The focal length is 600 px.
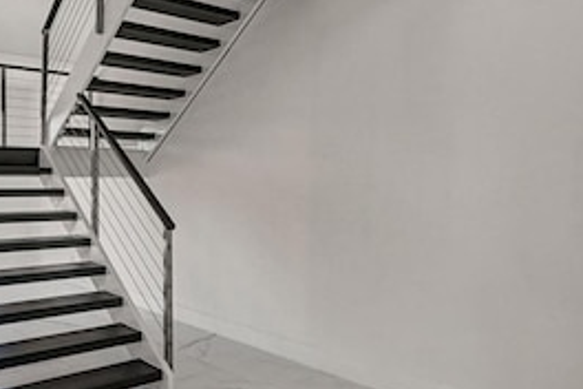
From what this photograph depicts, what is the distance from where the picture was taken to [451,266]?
3299mm

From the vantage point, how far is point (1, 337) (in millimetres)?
4872

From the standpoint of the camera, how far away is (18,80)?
8.03 m

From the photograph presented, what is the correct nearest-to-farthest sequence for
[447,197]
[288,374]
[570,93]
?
[570,93] < [447,197] < [288,374]

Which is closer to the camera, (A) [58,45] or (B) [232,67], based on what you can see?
(B) [232,67]

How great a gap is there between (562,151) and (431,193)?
77 centimetres

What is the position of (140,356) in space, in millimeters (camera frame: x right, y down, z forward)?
(-933, 1001, 3791)

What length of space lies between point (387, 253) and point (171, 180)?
2.59 m

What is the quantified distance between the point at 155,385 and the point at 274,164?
1.70 m

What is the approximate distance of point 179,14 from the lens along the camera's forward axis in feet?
13.6

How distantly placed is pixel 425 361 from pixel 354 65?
183cm

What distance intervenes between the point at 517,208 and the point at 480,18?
3.29ft

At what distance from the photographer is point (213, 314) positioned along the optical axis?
512cm

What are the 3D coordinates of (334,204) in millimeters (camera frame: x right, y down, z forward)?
(289, 60, 3972)

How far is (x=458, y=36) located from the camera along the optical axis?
320 cm

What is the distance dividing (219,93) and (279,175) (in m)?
0.95

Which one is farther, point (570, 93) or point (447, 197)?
point (447, 197)

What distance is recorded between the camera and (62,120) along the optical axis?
15.5 feet

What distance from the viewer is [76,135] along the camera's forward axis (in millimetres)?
5578

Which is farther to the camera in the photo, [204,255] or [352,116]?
[204,255]

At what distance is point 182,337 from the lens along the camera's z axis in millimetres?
4929

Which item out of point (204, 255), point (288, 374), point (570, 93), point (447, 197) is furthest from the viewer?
point (204, 255)

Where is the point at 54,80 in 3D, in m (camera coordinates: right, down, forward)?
(-2.45, -1.19, 6.28)
